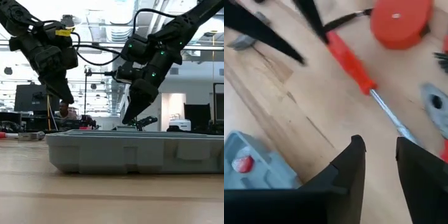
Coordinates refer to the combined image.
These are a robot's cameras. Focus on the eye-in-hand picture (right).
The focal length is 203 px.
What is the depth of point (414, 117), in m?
0.194
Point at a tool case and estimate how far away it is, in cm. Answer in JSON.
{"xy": [247, 164], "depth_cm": 24.8}
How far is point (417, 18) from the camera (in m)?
0.190
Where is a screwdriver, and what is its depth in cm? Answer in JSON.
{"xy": [353, 62], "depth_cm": 20.7}
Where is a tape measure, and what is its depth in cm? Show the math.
Location: (401, 22)
Endpoints: (370, 24), (427, 24)
Apparent size = 427 − 370 = 57 px
Actual size ≈ 5.7 cm
Depth = focal length × actual size ÷ apparent size = 203 × 5.7 ÷ 57 = 20.3 cm
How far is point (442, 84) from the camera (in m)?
0.190
